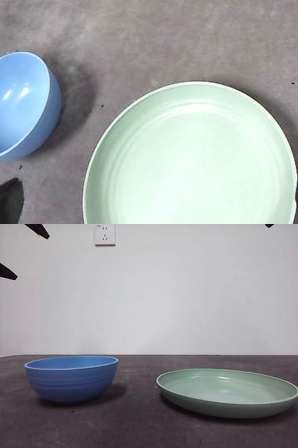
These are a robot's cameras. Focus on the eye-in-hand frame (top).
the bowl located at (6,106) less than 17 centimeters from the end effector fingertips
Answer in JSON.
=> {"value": false}
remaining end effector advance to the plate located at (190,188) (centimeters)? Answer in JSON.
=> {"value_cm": 18.9}
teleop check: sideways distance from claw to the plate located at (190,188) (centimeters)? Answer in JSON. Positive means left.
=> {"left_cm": -2.8}
